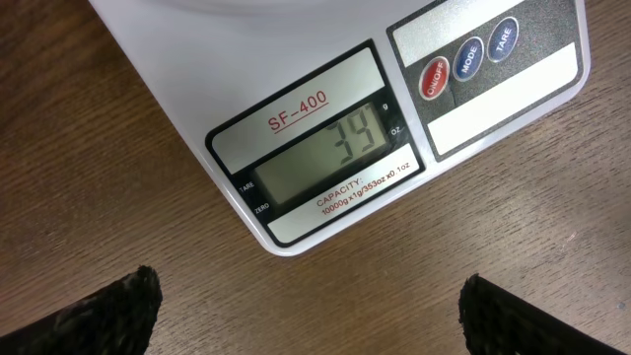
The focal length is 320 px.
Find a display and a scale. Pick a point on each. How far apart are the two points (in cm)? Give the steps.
Display: pixel (351, 138), depth ≈ 12.1 cm
Scale: pixel (331, 98), depth ≈ 11.4 cm
Offset across the image ≈ 1.6 cm
Depth offset = 12.1 − 11.4 = 0.7 cm
Total distance = √(offset across the image² + depth offset²) = √(1.6² + 0.7²) = 1.7 cm
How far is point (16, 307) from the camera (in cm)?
14.1
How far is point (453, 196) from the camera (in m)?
0.153
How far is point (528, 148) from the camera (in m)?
0.151
